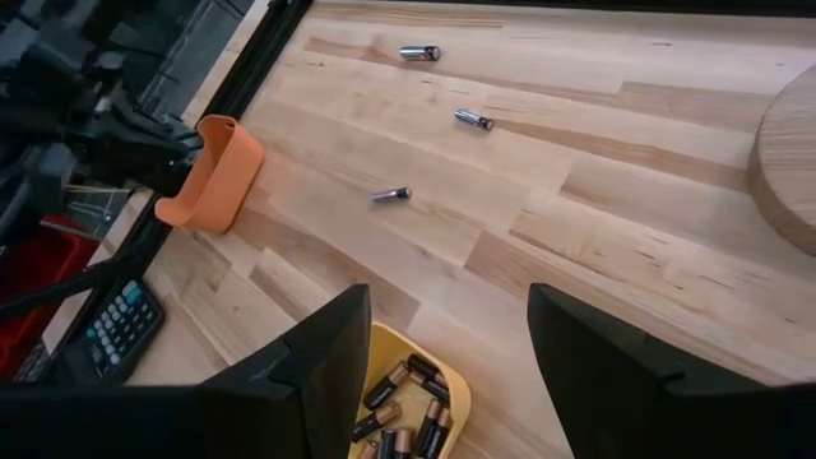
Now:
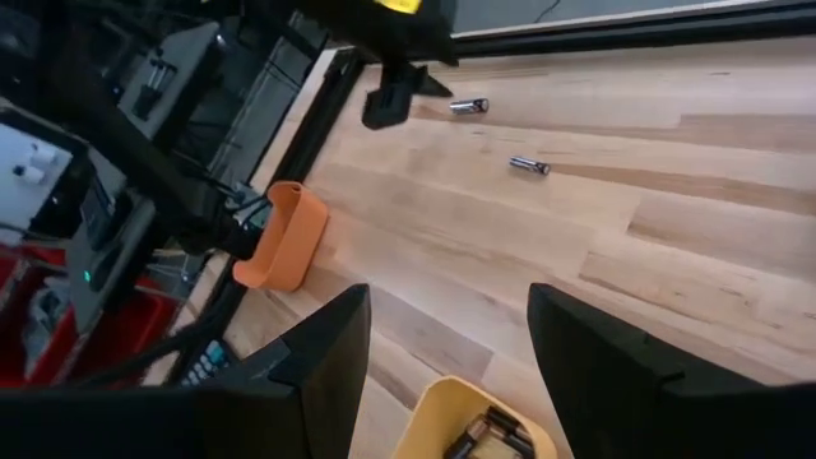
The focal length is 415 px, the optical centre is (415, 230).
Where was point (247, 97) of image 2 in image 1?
[187, 25]
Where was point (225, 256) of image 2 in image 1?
[147, 193]
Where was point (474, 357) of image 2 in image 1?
[403, 307]
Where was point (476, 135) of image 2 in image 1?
[424, 84]
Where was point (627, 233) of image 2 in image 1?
[559, 193]
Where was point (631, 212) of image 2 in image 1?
[565, 173]
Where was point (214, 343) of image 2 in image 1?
[132, 283]
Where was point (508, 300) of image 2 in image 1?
[443, 254]
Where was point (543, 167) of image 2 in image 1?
[487, 122]
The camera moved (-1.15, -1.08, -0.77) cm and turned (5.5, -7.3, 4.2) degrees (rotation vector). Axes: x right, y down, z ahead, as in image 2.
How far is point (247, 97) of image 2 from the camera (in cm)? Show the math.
Match in image 1: (187, 25)
Lens distortion: small
Corrected for the turn = (187, 25) rotated by (-5.5, 7.3, -4.2) degrees = (247, 96)
Disparity in y = 96 − 97 = -1 px, too small to triangulate
Depth ≈ 358.7 cm
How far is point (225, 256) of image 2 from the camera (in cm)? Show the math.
Match in image 1: (147, 193)
Lens distortion: small
Corrected for the turn = (147, 193) rotated by (-5.5, 7.3, -4.2) degrees = (217, 251)
Disparity in x = 217 − 225 = -8 px, too small to triangulate
Depth ≈ 75.6 cm
